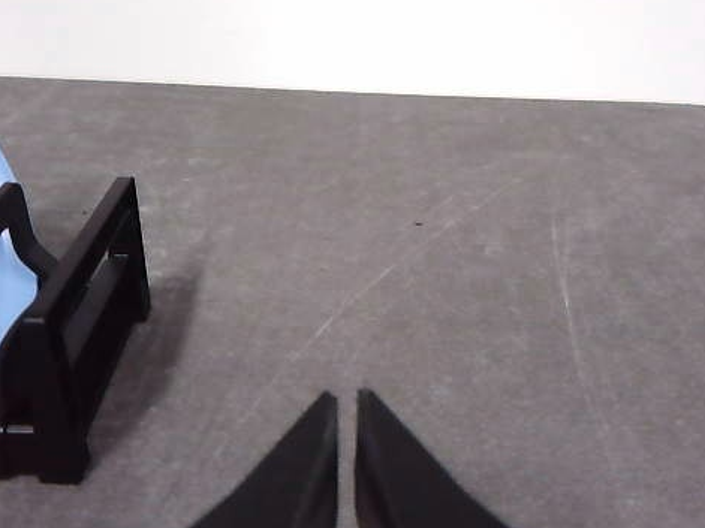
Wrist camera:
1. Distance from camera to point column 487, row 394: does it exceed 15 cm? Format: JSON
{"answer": true}
